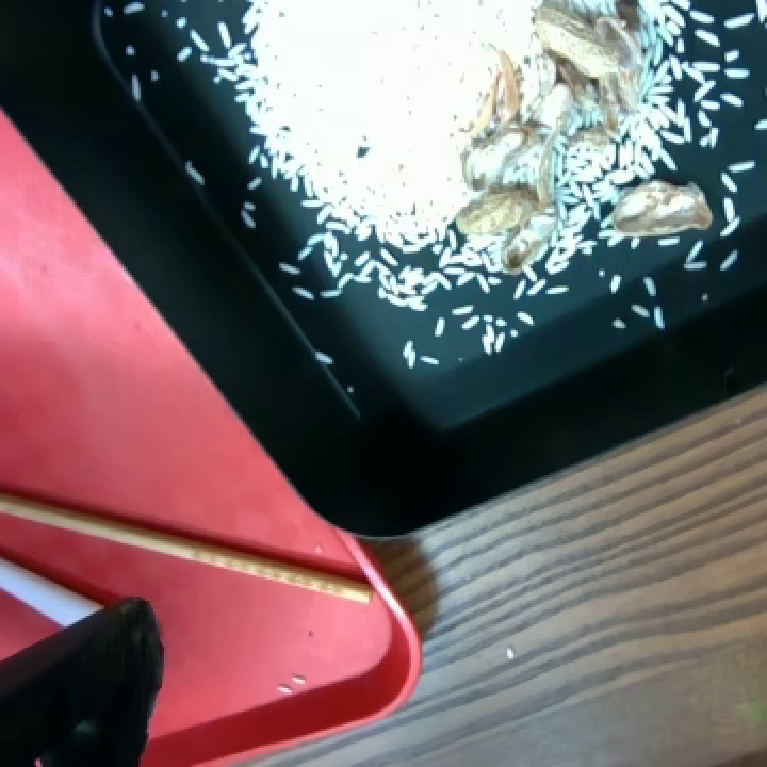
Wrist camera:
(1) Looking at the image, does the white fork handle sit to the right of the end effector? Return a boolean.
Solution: false
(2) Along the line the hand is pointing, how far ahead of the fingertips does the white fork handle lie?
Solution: 6.0 inches
